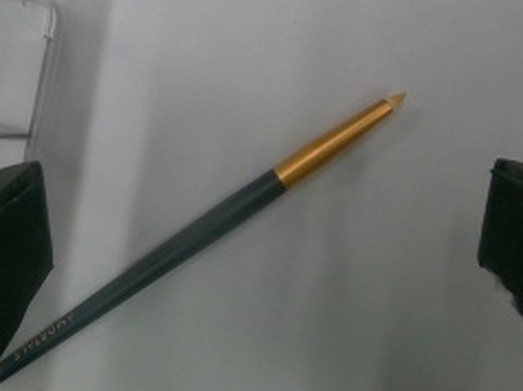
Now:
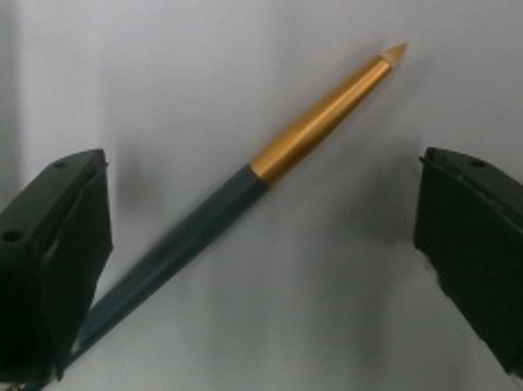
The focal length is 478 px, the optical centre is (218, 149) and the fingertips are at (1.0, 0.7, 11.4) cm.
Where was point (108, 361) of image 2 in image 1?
[116, 331]
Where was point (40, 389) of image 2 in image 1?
[59, 343]
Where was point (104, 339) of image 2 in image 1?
[106, 315]
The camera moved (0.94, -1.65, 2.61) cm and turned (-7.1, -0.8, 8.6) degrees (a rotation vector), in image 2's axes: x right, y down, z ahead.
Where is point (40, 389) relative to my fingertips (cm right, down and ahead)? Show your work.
Match in image 1: (59, 343)
Lens distortion: small
Corrected for the turn = (59, 343) rotated by (7.1, 0.8, -8.6) degrees = (98, 296)
Parallax in y = 296 - 389 = -93 px
Pixels from centre = 296 - 149 = 147 px
Depth = (focal length × move down - pixels from centre × move ahead) / parallax = (478 × (-1.65) - 147 × 2.61) / (-93) = (-788.7 - 383.67) / (-93) = -1172.37 / (-93) = 12.6 cm
Right of the camera = (x - centre x) × depth / focal length = (40 - 218) × 12.6 / 478 = -4.7 cm
Down from the camera = (y - centre y) × depth / focal length = (389 - 149) × 12.6 / 478 = 6.3 cm
From the fingertips = (right, down, depth) - fingertips = (-4.7, 6.3, 12.6) - (1.0, 0.7, 11.4) = (-5.7, 5.6, 1.2) cm
Is that point where the fingertips would close? no
